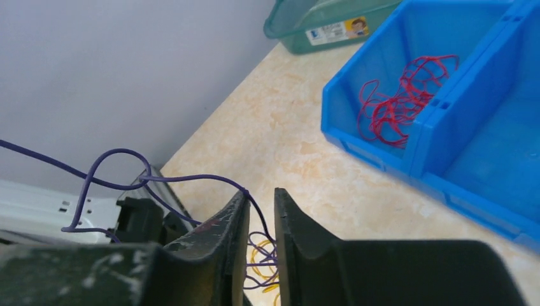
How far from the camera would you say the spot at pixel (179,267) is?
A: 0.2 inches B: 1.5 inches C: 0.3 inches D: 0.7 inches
B
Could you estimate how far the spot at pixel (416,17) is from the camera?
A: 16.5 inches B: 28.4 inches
A
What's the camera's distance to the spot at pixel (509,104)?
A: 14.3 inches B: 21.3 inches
A
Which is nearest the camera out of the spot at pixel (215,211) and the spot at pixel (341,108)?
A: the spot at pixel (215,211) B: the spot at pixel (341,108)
B
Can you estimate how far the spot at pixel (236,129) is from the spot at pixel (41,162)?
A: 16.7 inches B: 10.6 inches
A
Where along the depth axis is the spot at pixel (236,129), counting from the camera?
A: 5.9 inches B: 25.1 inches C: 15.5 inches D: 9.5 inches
B
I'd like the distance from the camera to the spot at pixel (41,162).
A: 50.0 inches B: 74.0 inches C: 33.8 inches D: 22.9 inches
D
